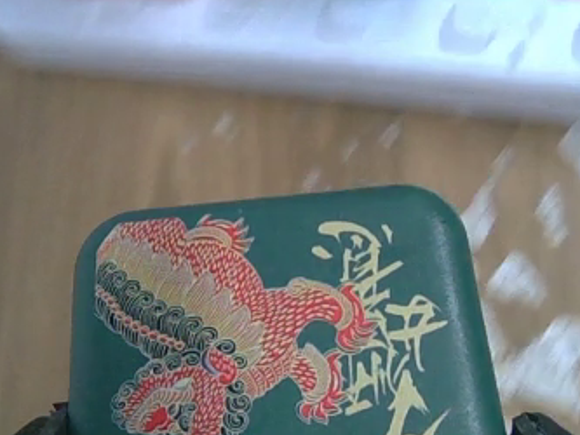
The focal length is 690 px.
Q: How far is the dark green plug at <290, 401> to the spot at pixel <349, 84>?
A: ~0.177 meters
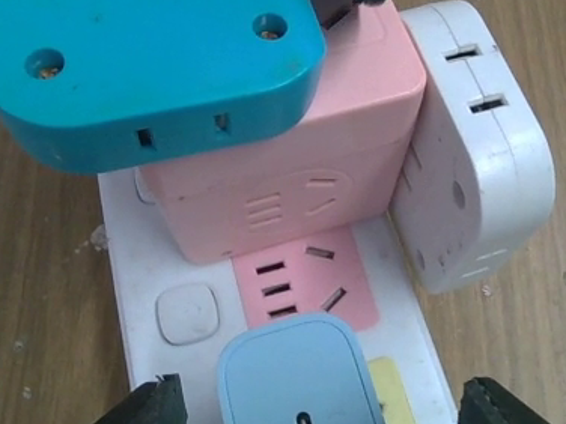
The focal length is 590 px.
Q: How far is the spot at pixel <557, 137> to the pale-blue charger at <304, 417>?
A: ~0.152 meters
